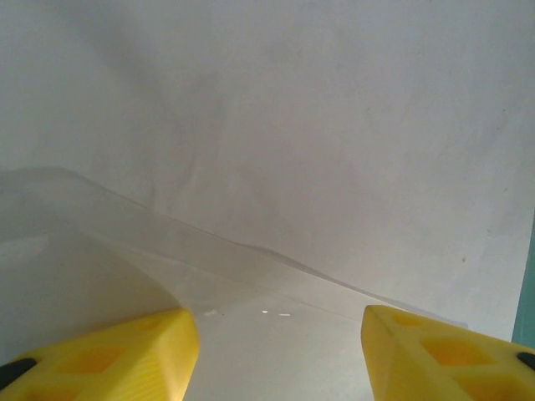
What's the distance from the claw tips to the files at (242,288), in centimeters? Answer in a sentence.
The files at (242,288) lies roughly 1.3 centimeters from the fingertips.
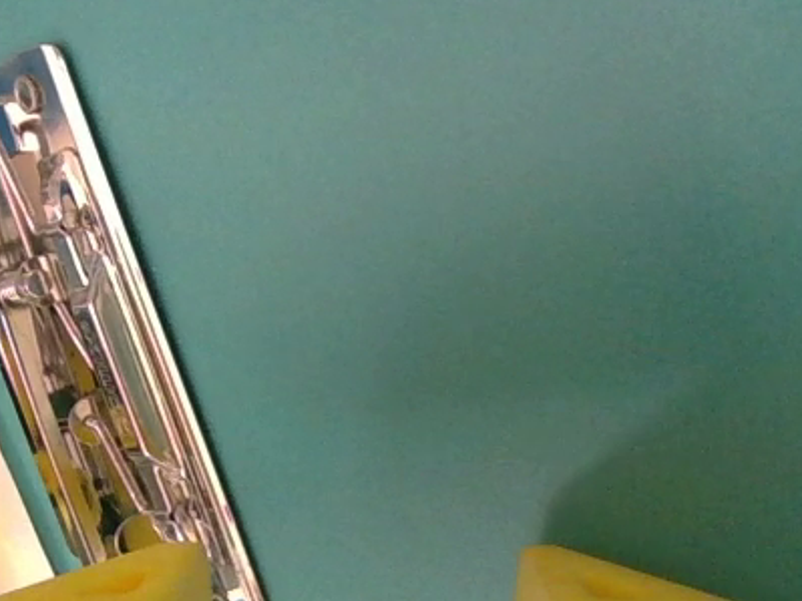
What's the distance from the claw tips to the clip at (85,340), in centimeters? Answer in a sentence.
The clip at (85,340) lies roughly 5.9 centimeters from the fingertips.
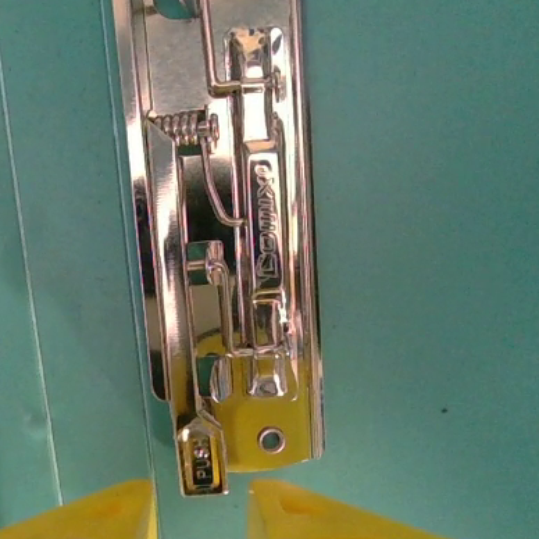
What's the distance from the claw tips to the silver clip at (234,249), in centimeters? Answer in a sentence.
The silver clip at (234,249) lies roughly 4.7 centimeters from the fingertips.
